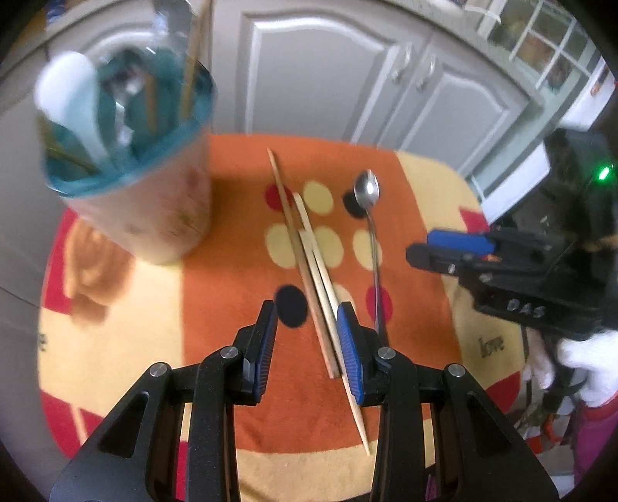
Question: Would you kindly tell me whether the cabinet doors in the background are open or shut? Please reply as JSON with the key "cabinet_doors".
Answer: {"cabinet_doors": "shut"}

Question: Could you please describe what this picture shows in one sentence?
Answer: A black gripper with blue-tipped fingers reaches over a colorful patterned tabletop holding thin sticks, a metal spoon and a cup of utensils, with another gripper at the right and pale cabinets behind.

Question: The long metal spoon at (371, 232) and the floral utensil cup at (155, 216): which is further from the camera?
Answer: The long metal spoon is farther.

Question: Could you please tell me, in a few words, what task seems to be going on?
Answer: Picking up or sorting utensils

Question: Judging from the image, how far is the floral utensil cup at (155, 216) from the surface at (131, 190)? Roughly is fine.
Answer: My estimate is 1 in.

Question: Measure how far the surface at (135, 232) and the long metal spoon at (371, 232) are from each other. Roughly is fine.
Answer: approx 8 in

Question: Which of the two, the surface at (135, 232) or the surface at (131, 190), is further from the camera?
Answer: I'd go with the surface at (135, 232).

